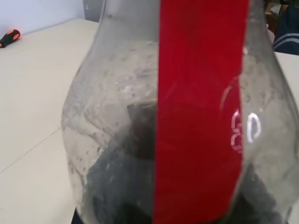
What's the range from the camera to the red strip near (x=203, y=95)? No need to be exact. The z-distance from the camera to the red strip near (x=203, y=95) is 0.07 m.
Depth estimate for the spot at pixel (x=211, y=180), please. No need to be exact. The spot at pixel (x=211, y=180) is at a depth of 0.06 m.
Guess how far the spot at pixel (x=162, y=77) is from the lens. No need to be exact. The distance between the camera and the spot at pixel (x=162, y=77) comes out to 0.07 m.
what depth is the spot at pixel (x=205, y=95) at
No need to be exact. Relative to the camera, the spot at pixel (x=205, y=95) sits at a depth of 0.07 m.
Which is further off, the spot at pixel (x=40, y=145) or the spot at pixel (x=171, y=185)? Out of the spot at pixel (x=40, y=145) and the spot at pixel (x=171, y=185), the one further from the camera is the spot at pixel (x=40, y=145).
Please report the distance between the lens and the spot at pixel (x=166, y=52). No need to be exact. The camera sees the spot at pixel (x=166, y=52) at a depth of 0.07 m.
